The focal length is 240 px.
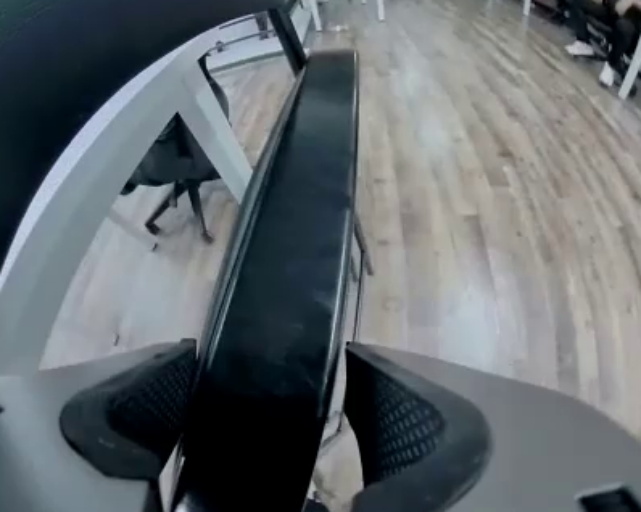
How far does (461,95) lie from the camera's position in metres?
1.228

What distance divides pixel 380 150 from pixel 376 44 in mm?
1603

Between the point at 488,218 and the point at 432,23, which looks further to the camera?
the point at 432,23

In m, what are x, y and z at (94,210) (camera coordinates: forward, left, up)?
(0.134, 0.171, 0.031)

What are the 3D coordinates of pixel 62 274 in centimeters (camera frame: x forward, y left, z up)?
(11.5, 18.0, -2.0)

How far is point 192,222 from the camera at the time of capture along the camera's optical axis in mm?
1091

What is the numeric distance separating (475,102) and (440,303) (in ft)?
3.984

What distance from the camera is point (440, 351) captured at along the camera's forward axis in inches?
28.60

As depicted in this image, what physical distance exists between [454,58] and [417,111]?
873 millimetres

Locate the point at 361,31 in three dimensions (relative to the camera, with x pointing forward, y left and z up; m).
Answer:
(2.062, -0.580, 2.433)

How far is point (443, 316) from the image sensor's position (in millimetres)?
771

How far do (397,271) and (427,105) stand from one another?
1043 mm

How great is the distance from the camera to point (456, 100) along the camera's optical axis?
1217 millimetres

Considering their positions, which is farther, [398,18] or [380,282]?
[398,18]

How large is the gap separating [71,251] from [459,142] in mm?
1396

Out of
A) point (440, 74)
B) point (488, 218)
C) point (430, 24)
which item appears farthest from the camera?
point (430, 24)

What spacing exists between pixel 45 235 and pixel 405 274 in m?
0.905

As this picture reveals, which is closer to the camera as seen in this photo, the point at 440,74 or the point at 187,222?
the point at 187,222

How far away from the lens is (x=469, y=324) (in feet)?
2.417

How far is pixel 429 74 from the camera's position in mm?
1398

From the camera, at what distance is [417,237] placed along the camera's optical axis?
0.912 metres

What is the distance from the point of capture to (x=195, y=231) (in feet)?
3.499

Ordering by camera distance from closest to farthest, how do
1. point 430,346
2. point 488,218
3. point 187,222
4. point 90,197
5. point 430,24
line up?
point 90,197 < point 430,346 < point 488,218 < point 187,222 < point 430,24
